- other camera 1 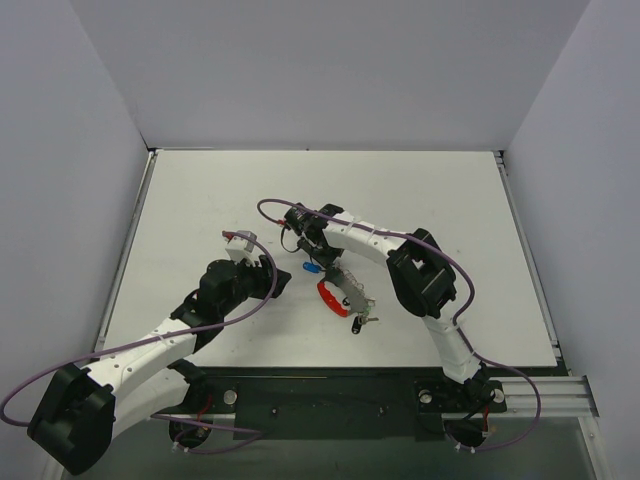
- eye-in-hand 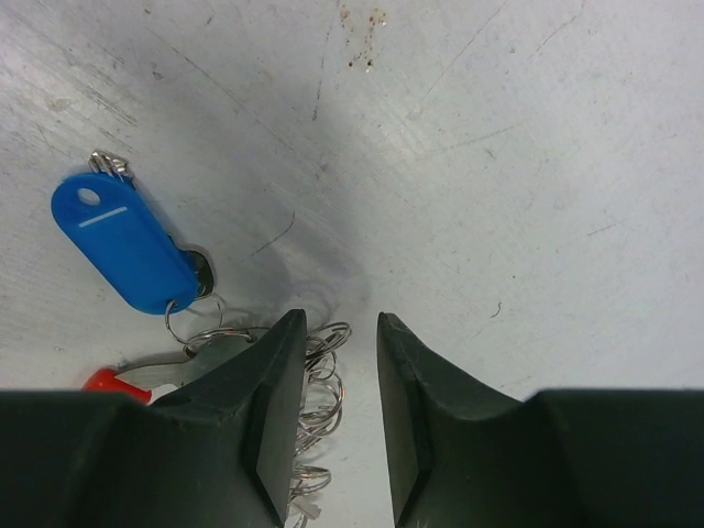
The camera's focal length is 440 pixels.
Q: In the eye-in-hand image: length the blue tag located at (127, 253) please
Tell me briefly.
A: The physical length of the blue tag located at (127, 253) comes to roughly 0.049 meters.
